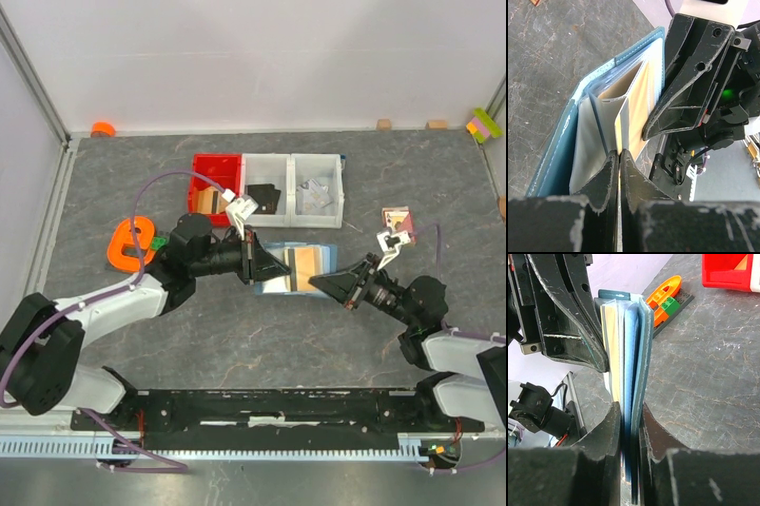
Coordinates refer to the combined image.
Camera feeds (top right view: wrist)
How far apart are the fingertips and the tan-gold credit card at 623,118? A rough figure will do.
~3 cm.
